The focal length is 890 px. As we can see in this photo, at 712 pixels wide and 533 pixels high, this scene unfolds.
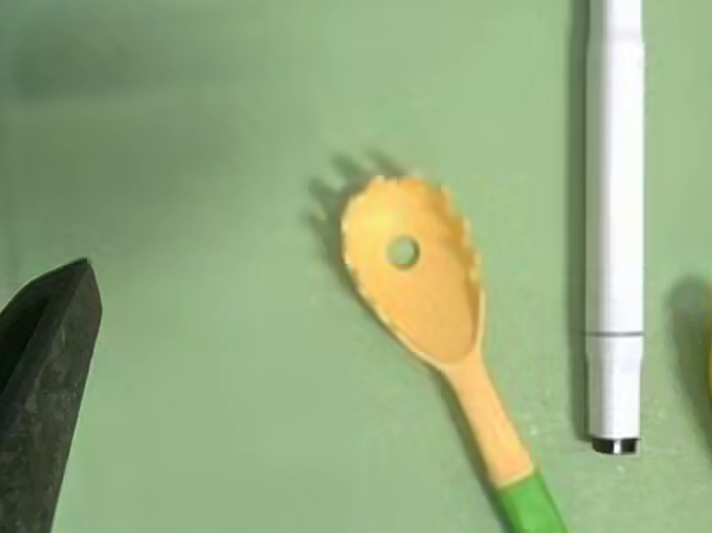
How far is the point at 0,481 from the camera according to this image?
0.085m

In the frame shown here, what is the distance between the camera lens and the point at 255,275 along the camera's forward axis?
0.874ft

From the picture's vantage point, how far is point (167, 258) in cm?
26.3

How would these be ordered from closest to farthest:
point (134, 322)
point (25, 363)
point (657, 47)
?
1. point (25, 363)
2. point (134, 322)
3. point (657, 47)

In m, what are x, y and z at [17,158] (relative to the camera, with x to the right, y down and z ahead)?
(-0.098, -0.031, 0.259)

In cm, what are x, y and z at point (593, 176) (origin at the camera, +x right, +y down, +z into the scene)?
(7.2, -2.7, 27.1)

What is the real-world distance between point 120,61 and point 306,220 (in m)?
0.071

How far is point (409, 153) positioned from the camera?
0.894 ft

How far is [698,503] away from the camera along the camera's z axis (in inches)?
11.10

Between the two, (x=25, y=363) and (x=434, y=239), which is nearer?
(x=25, y=363)

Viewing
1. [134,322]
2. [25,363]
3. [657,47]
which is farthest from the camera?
[657,47]

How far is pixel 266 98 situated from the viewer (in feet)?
0.879

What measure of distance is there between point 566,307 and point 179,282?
11.9 centimetres

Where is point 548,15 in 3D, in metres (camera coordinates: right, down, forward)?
(0.059, -0.076, 0.278)

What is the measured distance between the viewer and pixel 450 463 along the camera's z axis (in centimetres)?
27.2

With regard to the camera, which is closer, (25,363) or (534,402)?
(25,363)

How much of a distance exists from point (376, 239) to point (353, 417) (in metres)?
0.055

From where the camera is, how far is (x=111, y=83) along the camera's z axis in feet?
0.861

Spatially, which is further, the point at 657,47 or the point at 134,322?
the point at 657,47

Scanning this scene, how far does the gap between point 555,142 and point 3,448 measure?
222 millimetres

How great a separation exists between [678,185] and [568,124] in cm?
4.0

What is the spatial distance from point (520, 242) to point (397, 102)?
0.186 ft

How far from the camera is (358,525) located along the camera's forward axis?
0.269 meters
